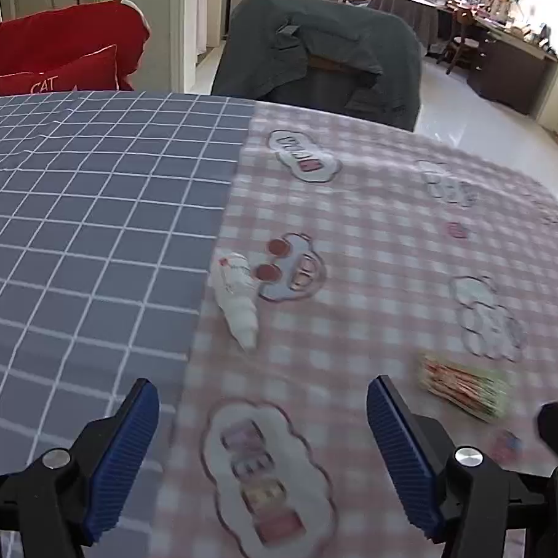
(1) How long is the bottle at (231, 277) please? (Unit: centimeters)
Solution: 5.9
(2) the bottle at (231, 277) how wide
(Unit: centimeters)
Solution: 2.2
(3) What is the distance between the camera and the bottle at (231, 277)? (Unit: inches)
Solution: 9.1
